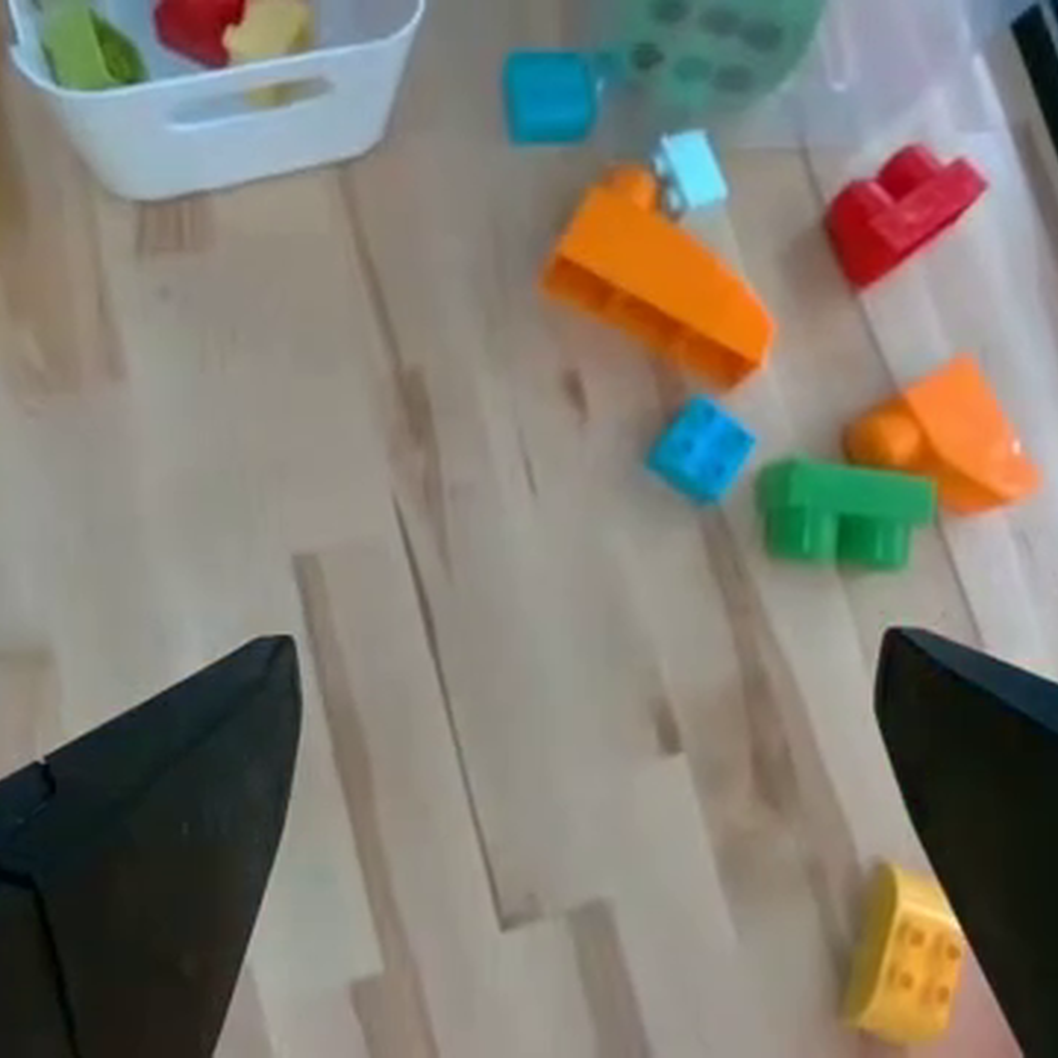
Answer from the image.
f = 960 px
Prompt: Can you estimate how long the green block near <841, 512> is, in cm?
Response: Estimated 6.7 cm.

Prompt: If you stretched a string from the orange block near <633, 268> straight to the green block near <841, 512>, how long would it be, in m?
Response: roughly 0.127 m

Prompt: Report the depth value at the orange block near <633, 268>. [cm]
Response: The orange block near <633, 268> sits about 37.9 cm away.

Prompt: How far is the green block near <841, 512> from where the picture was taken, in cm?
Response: About 37.9 cm from the camera.

